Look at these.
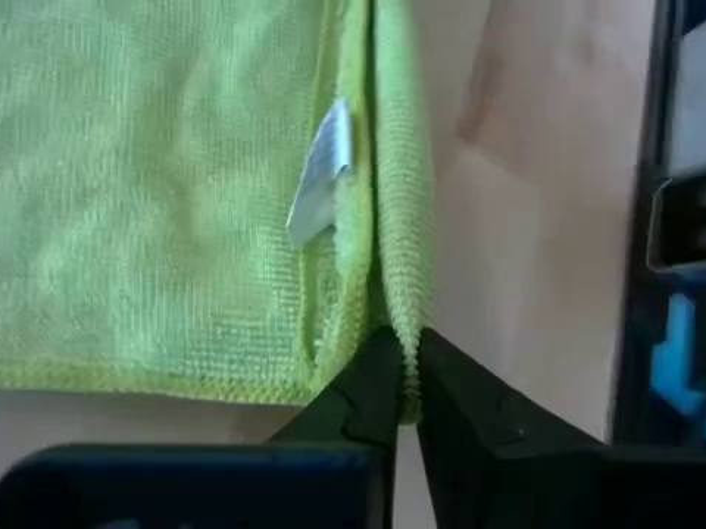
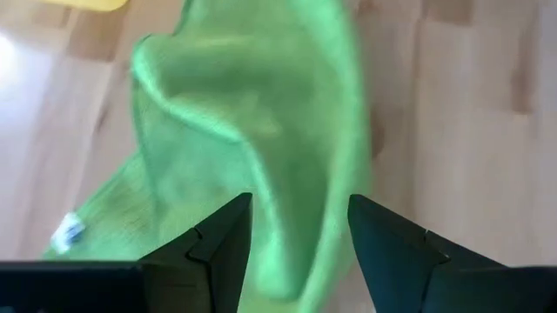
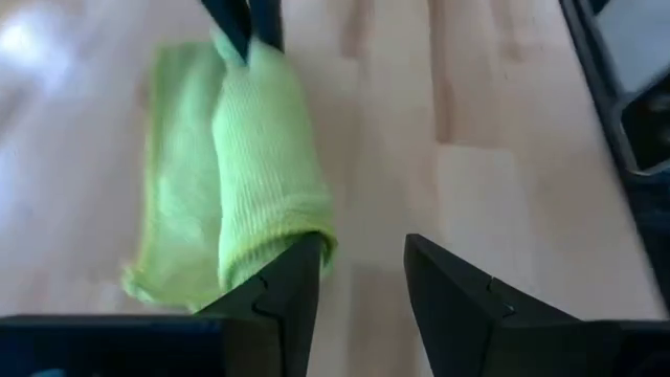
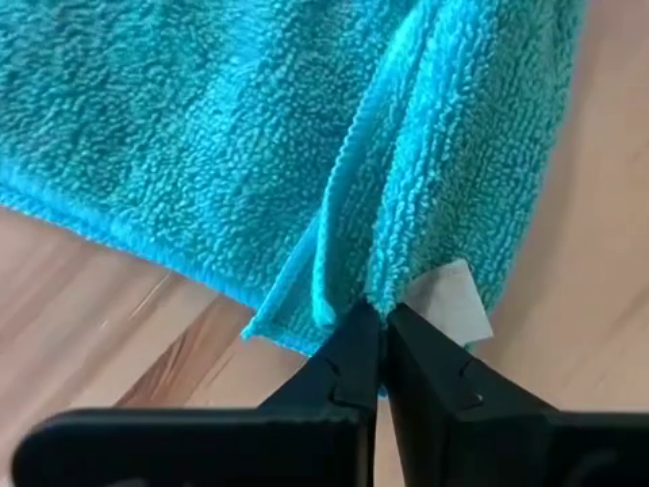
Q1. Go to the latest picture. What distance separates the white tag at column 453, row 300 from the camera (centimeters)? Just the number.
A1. 11.2

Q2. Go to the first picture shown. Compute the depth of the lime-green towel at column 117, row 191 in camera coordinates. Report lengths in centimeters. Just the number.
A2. 12.2

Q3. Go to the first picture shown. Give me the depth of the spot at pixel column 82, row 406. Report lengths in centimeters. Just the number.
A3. 11.3

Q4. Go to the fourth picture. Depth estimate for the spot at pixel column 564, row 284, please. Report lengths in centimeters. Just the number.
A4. 12.3

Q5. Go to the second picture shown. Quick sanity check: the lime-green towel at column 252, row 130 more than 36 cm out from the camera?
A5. no

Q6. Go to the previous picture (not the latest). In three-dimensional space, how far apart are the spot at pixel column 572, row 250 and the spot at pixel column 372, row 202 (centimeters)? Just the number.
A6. 9.6

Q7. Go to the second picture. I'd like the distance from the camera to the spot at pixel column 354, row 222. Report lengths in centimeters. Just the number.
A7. 9.9

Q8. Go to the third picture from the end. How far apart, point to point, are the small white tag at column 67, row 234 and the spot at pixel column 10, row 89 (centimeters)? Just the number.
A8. 12.0

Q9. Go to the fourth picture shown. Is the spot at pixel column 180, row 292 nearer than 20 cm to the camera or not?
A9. yes

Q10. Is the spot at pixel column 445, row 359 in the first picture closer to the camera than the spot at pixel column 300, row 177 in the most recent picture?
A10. yes

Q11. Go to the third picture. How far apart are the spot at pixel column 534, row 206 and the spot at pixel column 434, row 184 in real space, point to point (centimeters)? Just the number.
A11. 5.0

